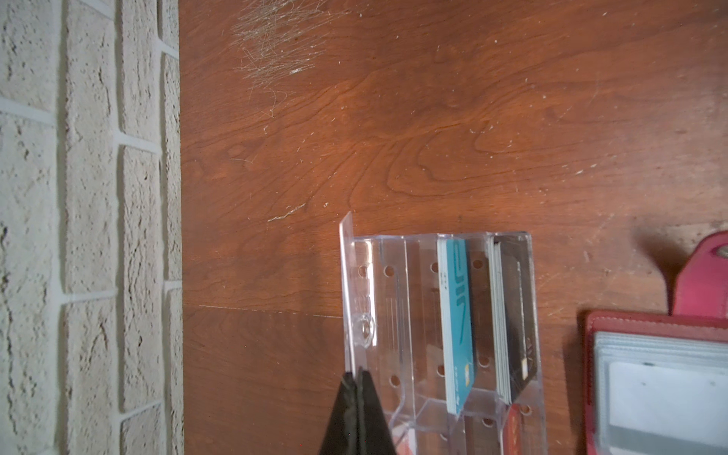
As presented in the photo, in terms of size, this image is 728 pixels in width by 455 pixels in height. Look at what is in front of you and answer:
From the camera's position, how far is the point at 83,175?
0.28 meters

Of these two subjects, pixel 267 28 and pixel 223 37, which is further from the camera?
pixel 223 37

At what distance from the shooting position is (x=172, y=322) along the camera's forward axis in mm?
344

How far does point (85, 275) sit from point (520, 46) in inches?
17.98

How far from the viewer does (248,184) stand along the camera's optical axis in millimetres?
301

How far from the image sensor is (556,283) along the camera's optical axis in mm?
178

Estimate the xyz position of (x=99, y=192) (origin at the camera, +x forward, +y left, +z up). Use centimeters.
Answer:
(28.7, 29.1, 4.8)

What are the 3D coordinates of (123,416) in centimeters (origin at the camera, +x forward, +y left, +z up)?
(29.2, 27.1, -19.3)

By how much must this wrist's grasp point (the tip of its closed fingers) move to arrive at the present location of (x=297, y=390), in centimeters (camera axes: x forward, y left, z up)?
(17.2, 6.1, -9.9)

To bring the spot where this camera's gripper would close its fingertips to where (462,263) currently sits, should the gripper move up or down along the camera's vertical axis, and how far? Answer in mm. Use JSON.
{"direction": "up", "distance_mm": 35}

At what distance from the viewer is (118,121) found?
0.31 m

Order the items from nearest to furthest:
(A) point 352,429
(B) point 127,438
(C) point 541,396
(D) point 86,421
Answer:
(A) point 352,429 → (C) point 541,396 → (D) point 86,421 → (B) point 127,438

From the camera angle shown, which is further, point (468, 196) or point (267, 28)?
point (267, 28)

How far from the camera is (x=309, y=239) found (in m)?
0.26

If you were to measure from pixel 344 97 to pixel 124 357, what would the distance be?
371 mm

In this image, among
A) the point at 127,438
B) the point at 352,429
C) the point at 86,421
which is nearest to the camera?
the point at 352,429

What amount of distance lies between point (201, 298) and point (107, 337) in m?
0.10

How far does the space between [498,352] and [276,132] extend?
279 mm

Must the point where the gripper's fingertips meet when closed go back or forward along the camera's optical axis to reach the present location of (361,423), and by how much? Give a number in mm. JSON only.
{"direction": "back", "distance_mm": 27}

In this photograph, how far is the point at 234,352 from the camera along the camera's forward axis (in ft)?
1.00

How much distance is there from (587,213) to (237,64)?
1.253 ft

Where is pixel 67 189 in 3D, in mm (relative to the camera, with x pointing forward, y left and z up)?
(265, 302, 47)

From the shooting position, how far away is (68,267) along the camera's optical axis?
0.26m

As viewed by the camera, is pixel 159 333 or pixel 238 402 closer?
pixel 238 402

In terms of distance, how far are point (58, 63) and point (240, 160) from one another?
0.639 feet

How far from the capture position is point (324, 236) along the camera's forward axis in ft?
0.84

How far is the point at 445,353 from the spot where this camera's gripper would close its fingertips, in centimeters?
6.2
